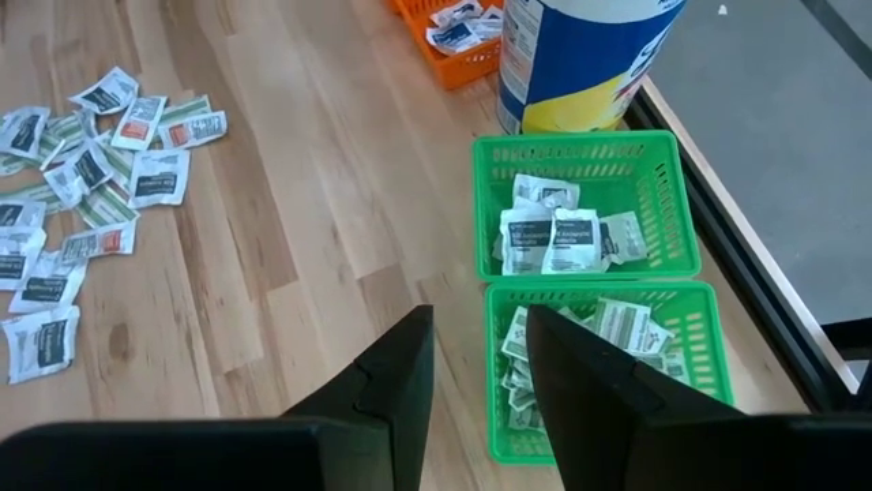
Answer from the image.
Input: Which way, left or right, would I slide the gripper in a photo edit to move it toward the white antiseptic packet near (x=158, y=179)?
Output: left
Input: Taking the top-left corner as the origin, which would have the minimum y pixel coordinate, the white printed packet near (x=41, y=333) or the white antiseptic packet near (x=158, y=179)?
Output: the white antiseptic packet
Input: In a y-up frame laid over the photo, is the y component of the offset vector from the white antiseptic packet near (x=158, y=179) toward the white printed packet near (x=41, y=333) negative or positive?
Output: negative
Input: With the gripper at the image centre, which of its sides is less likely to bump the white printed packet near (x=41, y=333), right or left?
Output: right
